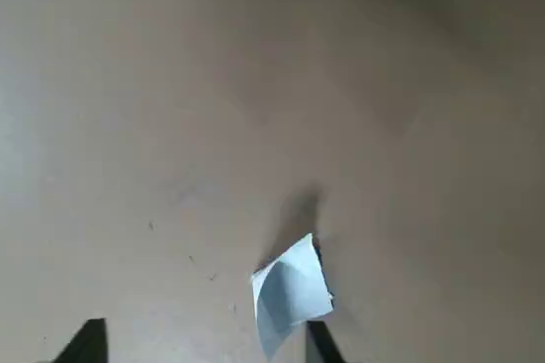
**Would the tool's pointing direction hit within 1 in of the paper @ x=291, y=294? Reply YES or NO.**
NO

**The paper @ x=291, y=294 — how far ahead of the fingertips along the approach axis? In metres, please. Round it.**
0.10

